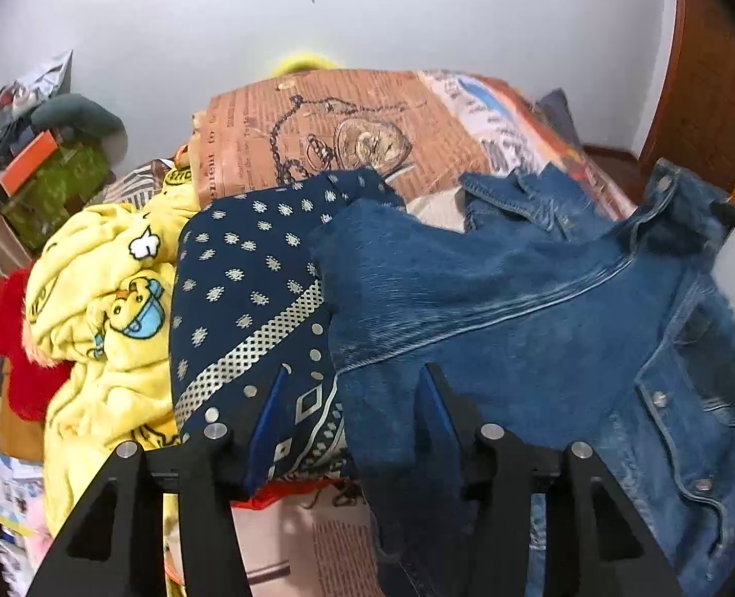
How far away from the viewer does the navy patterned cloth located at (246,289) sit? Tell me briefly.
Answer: I'd estimate 19.6cm.
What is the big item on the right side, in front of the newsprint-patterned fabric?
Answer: A blue denim jacket.
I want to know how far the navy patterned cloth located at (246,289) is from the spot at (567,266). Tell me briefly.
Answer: ~25.4cm
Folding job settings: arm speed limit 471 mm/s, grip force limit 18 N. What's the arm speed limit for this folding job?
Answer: 471 mm/s
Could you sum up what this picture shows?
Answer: Two black gripper jaws are in front of a pile of fabrics and clothing, with more household clutter and a pale wall behind.
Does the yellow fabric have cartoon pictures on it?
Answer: Yes, it does.
